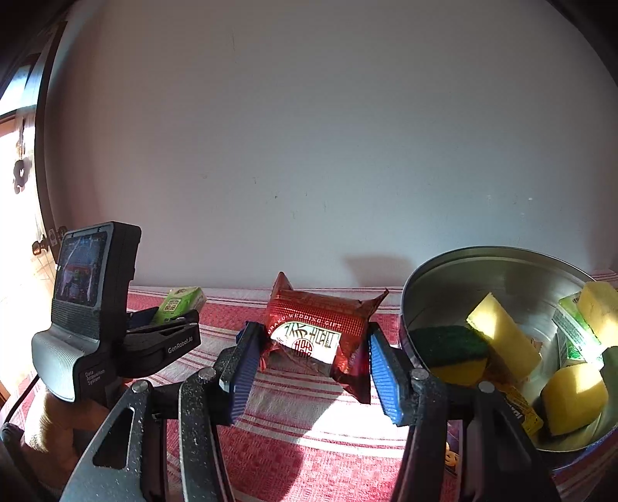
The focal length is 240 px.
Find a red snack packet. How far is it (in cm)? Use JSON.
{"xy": [320, 331], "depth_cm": 10.6}
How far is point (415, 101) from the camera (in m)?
0.188
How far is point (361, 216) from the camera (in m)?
0.266
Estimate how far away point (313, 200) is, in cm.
27.0
